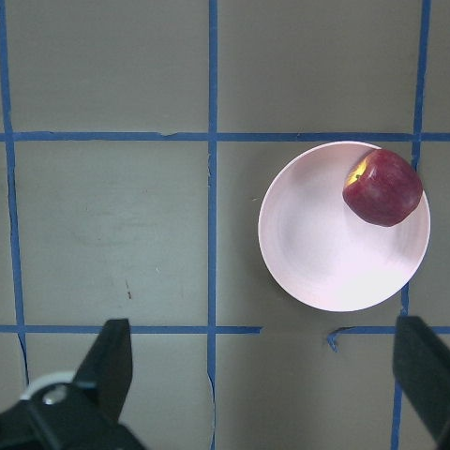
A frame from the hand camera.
Which way should I jog the tool to line it up with the bowl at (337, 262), left or right?
=> Right.
Give me the range from the camera to the bowl.
=> ~529mm.
